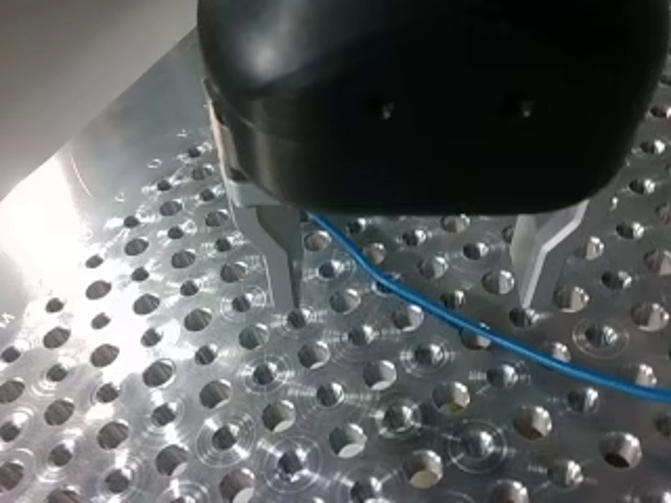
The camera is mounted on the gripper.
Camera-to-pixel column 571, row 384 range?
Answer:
It's roughly 15.4 cm from the lens.
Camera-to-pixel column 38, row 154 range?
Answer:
It's roughly 27.6 cm from the lens.
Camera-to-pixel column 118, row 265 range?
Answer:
It's roughly 21.7 cm from the lens.
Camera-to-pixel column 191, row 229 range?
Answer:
It's roughly 22.3 cm from the lens.
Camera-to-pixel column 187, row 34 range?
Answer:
It's roughly 32.4 cm from the lens.
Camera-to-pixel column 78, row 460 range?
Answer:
It's roughly 16.8 cm from the lens.
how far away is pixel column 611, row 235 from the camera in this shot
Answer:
The depth is 18.4 cm.
